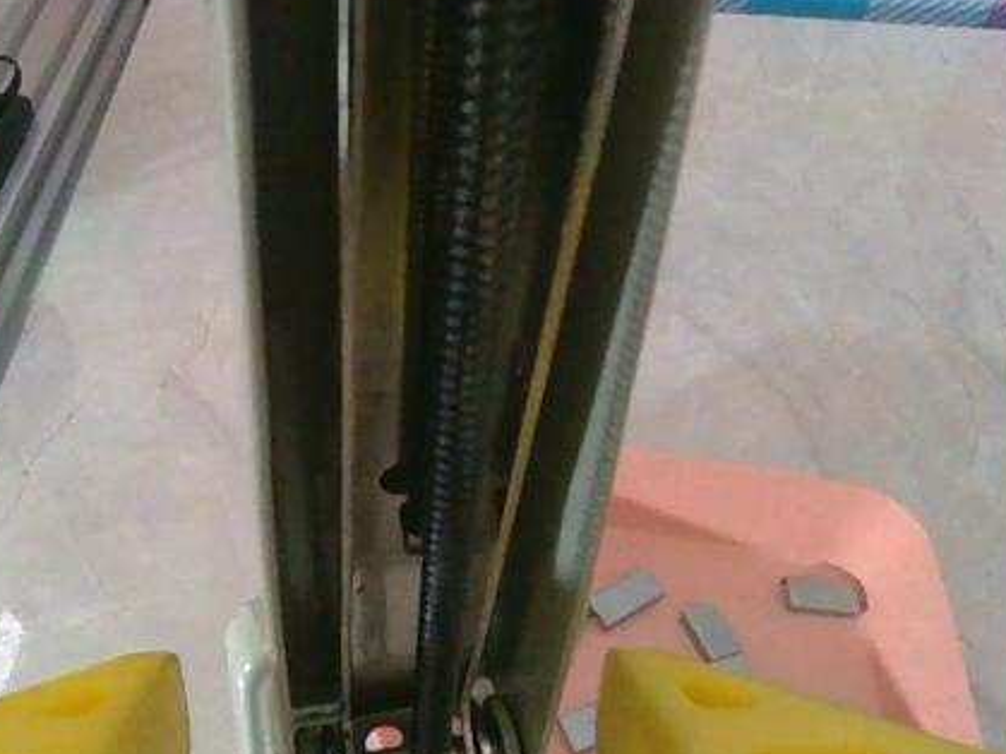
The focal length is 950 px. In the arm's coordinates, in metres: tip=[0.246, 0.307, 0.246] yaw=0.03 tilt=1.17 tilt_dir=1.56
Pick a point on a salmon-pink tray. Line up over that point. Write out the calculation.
Salmon-pink tray: pixel (879, 551)
Spot straight below the gripper: (390, 704)
Error right in the picture ≈ 0.198 m
Error up in the picture ≈ 0.132 m
Picture right, in the arm's axes = (cos(yaw), sin(yaw)) = (cos(0.03), sin(0.03)) = (1.000, 0.030)
Picture up, in the arm's axes = (-sin(yaw), cos(yaw)) = (-0.030, 1.000)
Move = error right · picture right + error up · picture up = 0.198 · (1.000, 0.030) + 0.132 · (-0.030, 1.000) = (0.194, 0.138) m
Goal = tip + move = (0.246, 0.307) + (0.194, 0.138) = (0.440, 0.445) m
Length of the move = √(0.194² + 0.138²) = 0.238 m
Already lined up (within 0.02 m)? 0.238 ≥ 0.02, so no
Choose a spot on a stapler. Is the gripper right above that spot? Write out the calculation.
Stapler: pixel (435, 250)
Spot straight below the gripper: (390, 704)
Error right in the picture ≈ -0.001 m
Error up in the picture ≈ 0.014 m
Picture right, in the arm's axes = (cos(yaw), sin(yaw)) = (cos(0.03), sin(0.03)) = (1.000, 0.030)
Picture up, in the arm's axes = (-sin(yaw), cos(yaw)) = (-0.030, 1.000)
Move = error right · picture right + error up · picture up = -0.001 · (1.000, 0.030) + 0.014 · (-0.030, 1.000) = (-0.001, 0.014) m
Goal = tip + move = (0.246, 0.307) + (-0.001, 0.014) = (0.245, 0.321) m
Length of the move = √((-0.001)² + 0.014²) = 0.014 m
Lined up (within 0.02 m)? 0.014 < 0.02, so yes
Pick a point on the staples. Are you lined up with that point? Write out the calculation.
Staples: pixel (627, 599)
Spot straight below the gripper: (390, 704)
Error right in the picture ≈ 0.109 m
Error up in the picture ≈ 0.124 m
Picture right, in the arm's axes = (cos(yaw), sin(yaw)) = (cos(0.03), sin(0.03)) = (1.000, 0.030)
Picture up, in the arm's axes = (-sin(yaw), cos(yaw)) = (-0.030, 1.000)
Move = error right · picture right + error up · picture up = 0.109 · (1.000, 0.030) + 0.124 · (-0.030, 1.000) = (0.105, 0.127) m
Goal = tip + move = (0.246, 0.307) + (0.105, 0.127) = (0.351, 0.434) m
Length of the move = √(0.105² + 0.127²) = 0.165 m
Lined up (within 0.02 m)? 0.165 ≥ 0.02, so no
